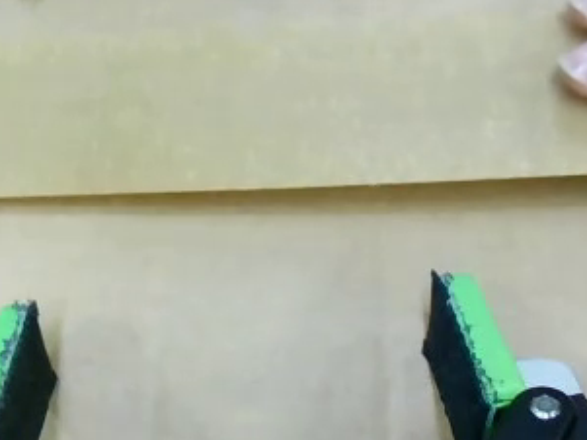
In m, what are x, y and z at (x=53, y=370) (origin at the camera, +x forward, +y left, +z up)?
(0.156, 0.054, -0.036)

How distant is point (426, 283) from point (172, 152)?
69 millimetres

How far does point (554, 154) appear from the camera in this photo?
0.169m

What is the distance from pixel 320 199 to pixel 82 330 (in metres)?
0.064

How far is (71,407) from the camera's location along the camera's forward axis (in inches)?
6.02

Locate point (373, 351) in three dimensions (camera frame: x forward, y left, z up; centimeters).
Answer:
(15.7, -1.8, -2.9)

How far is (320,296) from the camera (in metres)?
0.162

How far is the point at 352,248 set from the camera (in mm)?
166

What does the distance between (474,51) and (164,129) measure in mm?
84

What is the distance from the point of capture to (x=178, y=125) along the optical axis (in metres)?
0.176

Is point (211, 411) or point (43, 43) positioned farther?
point (43, 43)

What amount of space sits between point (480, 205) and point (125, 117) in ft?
0.301

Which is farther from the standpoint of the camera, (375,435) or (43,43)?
(43,43)

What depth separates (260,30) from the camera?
7.31 inches

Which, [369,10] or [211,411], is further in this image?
[369,10]

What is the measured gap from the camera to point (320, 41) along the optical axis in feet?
0.604

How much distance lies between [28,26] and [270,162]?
0.275 feet

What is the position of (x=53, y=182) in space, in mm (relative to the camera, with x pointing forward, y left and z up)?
(171, 60, 9)

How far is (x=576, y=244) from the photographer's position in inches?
6.51

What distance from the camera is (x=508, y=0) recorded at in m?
0.189

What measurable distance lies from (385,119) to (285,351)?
2.43 inches
